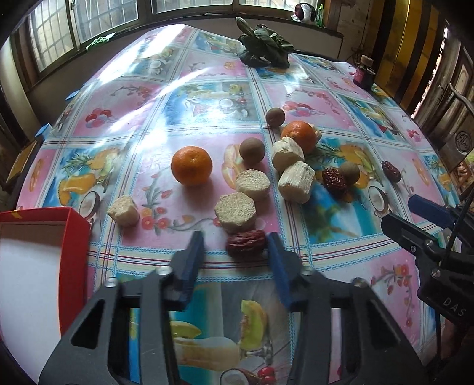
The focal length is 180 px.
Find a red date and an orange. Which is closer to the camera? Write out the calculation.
Red date: pixel (247, 243), depth ≈ 11.4 cm
Orange: pixel (191, 163), depth ≈ 13.4 cm
Comparison: 11.4 < 13.4
Closer: red date
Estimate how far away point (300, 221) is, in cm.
13.7
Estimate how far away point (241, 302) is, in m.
0.10
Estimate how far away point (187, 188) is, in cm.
15.2
